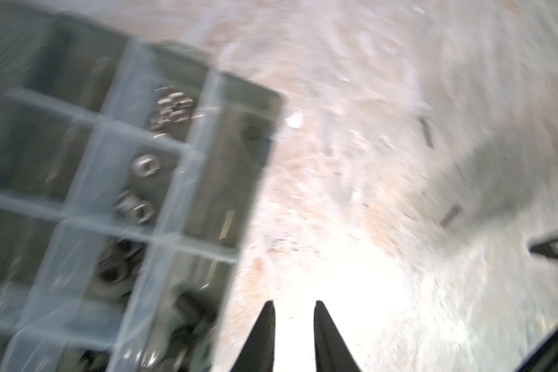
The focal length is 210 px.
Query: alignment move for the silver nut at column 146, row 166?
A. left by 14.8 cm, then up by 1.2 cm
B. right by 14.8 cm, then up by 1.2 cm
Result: A.
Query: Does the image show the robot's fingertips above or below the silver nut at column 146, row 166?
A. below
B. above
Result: A.
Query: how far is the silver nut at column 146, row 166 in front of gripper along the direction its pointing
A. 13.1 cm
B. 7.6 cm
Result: A.
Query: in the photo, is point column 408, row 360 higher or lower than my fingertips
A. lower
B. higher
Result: A.
